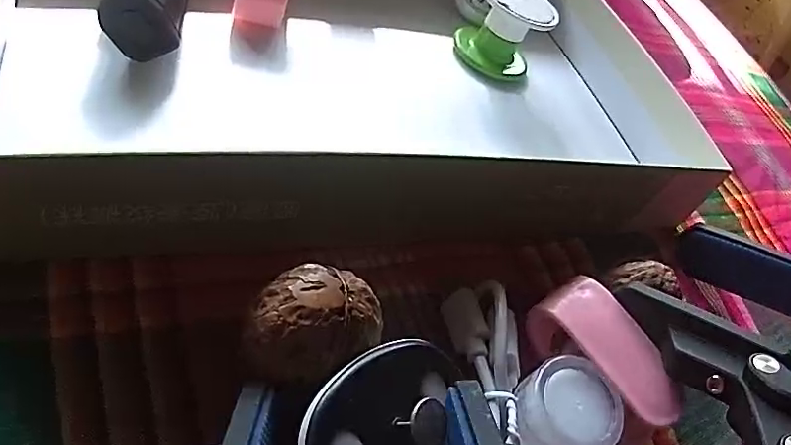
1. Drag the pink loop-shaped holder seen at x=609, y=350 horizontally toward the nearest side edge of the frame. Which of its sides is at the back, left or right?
left
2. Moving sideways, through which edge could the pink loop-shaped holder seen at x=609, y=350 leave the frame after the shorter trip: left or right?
right
